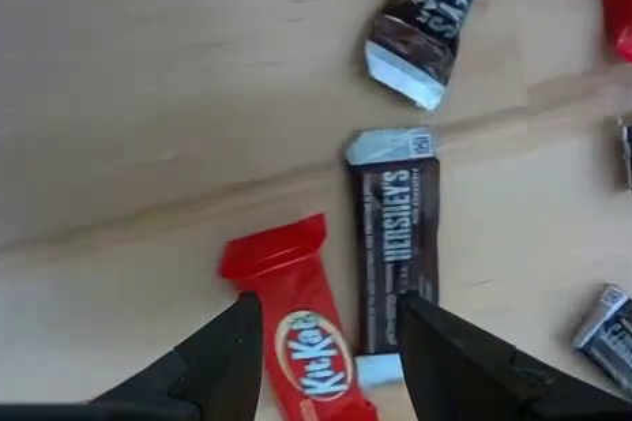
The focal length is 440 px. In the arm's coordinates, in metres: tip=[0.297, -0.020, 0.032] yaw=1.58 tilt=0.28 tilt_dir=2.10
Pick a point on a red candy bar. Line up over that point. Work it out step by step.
Red candy bar: pixel (270, 264)
Spot straight below the gripper: (297, 272)
Error right in the picture: about -0.008 m
Error up in the picture: about 0.003 m
Picture right, in the arm's axes = (cos(yaw), sin(yaw)) = (cos(1.58), sin(1.58)) = (-0.009, 1.000)
Picture up, in the arm's axes = (-sin(yaw), cos(yaw)) = (-1.000, -0.009)
Move = error right * picture right + error up * picture up = -0.008 * (-0.009, 1.000) + 0.003 * (-1.000, -0.009) = (-0.003, -0.008) m
Target = tip + move = (0.297, -0.020) + (-0.003, -0.008) = (0.294, -0.028) m
Distance to move = sqrt((-0.003)^2 + (-0.008)^2) = 0.009 m
Lined up before moving (within 0.02 m)? 0.009 < 0.02, so yes
